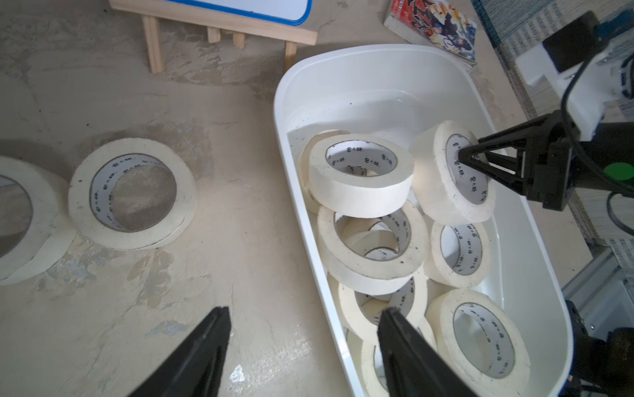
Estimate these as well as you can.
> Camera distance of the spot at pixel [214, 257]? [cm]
approximately 27.3 cm
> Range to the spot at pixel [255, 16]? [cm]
approximately 26.0 cm
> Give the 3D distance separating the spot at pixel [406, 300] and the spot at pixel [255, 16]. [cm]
approximately 35.8 cm
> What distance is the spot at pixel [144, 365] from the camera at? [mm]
approximately 234 mm
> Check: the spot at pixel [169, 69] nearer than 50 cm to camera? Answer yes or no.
yes
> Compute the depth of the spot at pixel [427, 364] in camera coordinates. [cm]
approximately 6.5 cm
